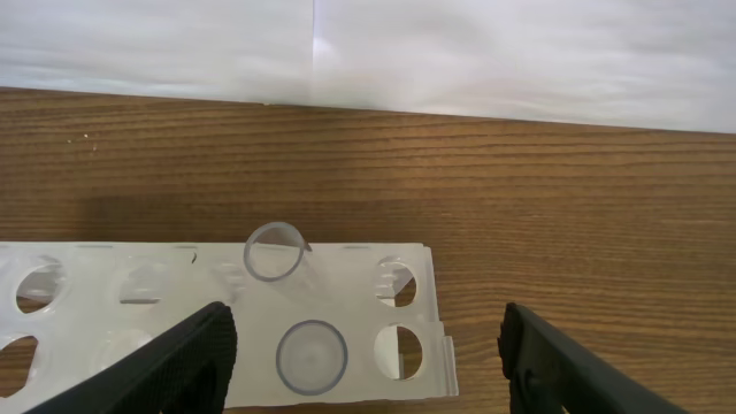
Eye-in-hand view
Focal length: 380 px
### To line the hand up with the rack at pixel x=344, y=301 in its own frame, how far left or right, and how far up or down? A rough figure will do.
left 0.01 metres; down 0.02 metres

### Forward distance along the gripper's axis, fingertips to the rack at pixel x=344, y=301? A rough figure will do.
0.03 metres

